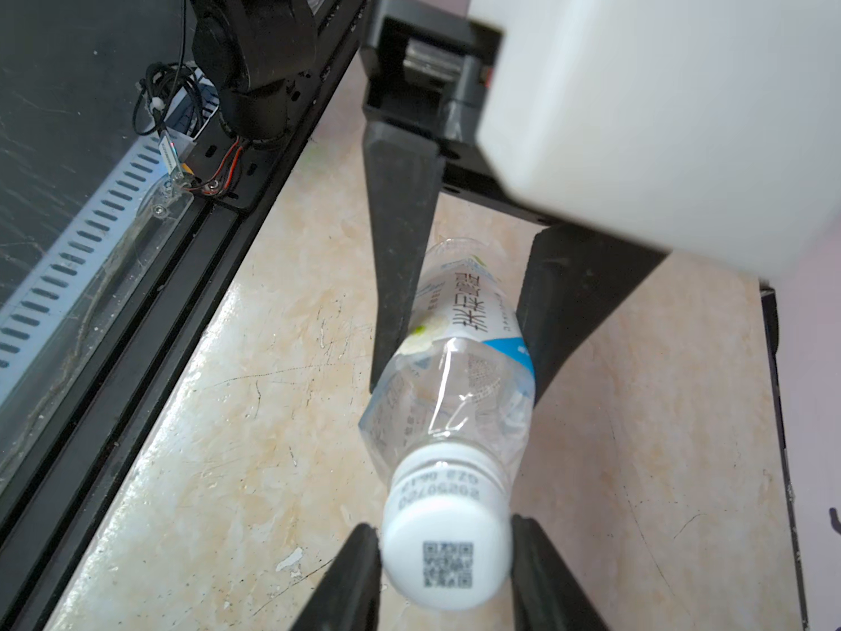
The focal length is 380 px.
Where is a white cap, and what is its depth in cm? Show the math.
Position in the image: (446, 556)
Edge pixels: (381, 525), (510, 525)
Span in pixels = 510 - 381 = 129 px
Actual span ≈ 2.9 cm
Distance from the camera = focal length · actual span / span in pixels = 380 · 2.9 / 129 = 8.5 cm
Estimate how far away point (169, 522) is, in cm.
28.2
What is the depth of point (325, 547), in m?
0.308
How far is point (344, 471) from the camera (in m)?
0.331
